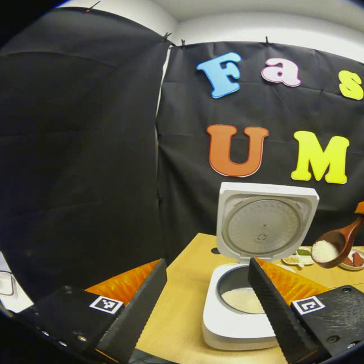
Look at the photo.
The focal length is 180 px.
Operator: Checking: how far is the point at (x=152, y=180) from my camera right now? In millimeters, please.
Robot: 971 millimeters
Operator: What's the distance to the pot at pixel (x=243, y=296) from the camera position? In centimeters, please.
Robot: 34.3 centimeters
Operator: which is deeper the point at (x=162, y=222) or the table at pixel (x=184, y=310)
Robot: the point at (x=162, y=222)
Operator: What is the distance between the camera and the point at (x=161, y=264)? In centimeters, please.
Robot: 13.9 centimeters
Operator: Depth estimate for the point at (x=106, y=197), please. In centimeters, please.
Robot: 76.3 centimeters
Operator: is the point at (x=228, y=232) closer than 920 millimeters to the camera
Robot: yes
